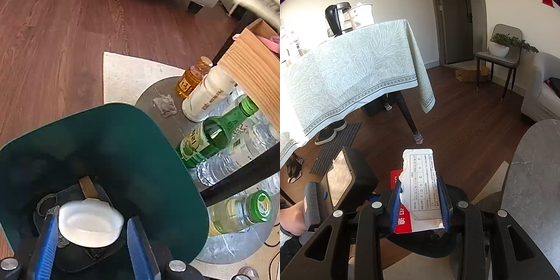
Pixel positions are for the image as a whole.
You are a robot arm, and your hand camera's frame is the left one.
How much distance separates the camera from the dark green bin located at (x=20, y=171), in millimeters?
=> 282 millimeters.
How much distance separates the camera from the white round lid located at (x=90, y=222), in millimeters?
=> 117 millimeters.
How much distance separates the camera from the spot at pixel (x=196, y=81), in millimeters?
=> 509 millimeters.
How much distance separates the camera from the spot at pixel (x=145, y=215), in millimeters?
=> 405 millimeters.
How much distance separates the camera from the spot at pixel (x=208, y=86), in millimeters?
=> 455 millimeters.
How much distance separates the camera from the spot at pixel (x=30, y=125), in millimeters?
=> 532 millimeters.
